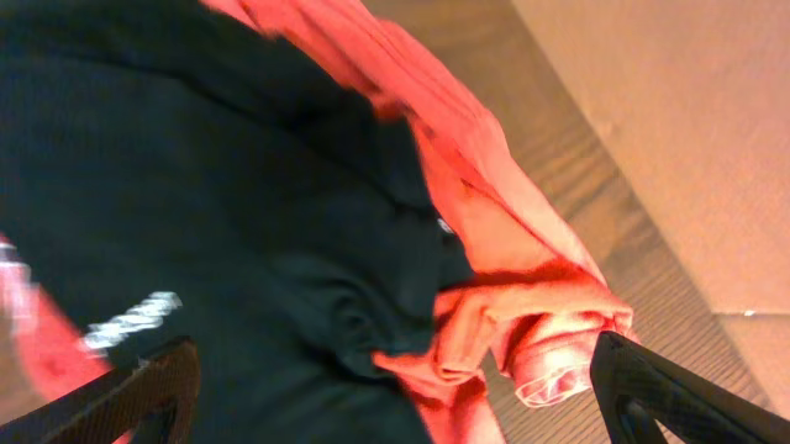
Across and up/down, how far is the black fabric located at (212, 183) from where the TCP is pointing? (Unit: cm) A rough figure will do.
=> Left by 9 cm / up by 0 cm
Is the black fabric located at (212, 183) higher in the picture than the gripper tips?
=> Yes
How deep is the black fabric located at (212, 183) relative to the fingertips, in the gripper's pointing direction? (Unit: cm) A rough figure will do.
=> Around 12 cm
